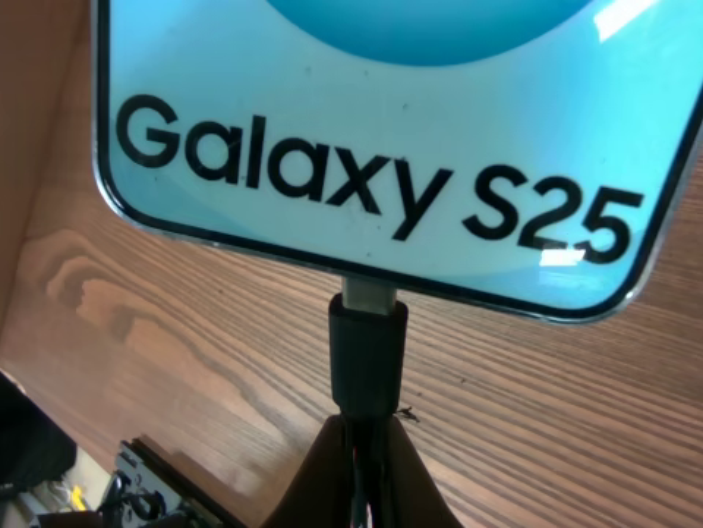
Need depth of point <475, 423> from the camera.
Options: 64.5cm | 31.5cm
31.5cm
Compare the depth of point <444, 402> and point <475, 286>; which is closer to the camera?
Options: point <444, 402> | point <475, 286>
point <475, 286>
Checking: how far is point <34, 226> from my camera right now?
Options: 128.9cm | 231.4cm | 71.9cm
71.9cm
